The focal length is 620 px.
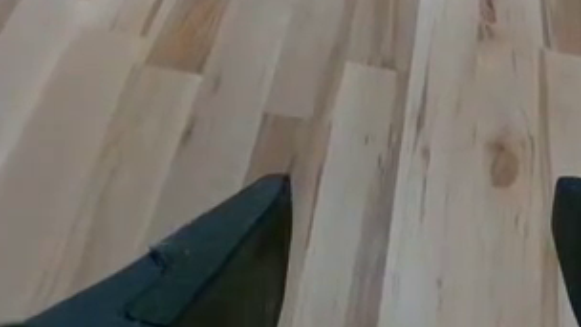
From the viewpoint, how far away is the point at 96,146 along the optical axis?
0.38 metres

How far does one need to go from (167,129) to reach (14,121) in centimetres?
8.9

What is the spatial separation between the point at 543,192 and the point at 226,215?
0.32 metres

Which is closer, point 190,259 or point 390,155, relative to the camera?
point 190,259

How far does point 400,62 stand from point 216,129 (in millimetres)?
129

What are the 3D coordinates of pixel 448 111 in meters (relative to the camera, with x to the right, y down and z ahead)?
(0.102, -0.033, 0.391)

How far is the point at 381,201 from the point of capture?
1.192ft

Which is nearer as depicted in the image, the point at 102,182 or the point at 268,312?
the point at 268,312

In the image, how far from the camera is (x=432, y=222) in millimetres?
357

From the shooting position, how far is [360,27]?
1.387 feet

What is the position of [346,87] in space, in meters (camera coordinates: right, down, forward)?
(0.037, -0.050, 0.400)

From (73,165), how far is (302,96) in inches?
5.50

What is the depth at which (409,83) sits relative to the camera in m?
0.40

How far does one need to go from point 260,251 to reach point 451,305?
274 millimetres

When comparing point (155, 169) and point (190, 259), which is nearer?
point (190, 259)

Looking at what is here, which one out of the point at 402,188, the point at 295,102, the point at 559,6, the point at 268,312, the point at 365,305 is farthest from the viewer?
the point at 559,6

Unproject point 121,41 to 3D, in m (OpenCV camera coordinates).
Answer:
(-0.109, -0.081, 0.418)

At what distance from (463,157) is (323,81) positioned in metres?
0.10

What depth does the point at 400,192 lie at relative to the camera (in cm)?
36.6

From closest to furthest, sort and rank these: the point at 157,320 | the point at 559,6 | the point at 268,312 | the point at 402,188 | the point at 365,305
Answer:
the point at 157,320 < the point at 268,312 < the point at 365,305 < the point at 402,188 < the point at 559,6

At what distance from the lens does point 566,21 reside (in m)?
0.42

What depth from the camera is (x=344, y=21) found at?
0.42 meters

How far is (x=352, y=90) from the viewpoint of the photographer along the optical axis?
39.9 cm
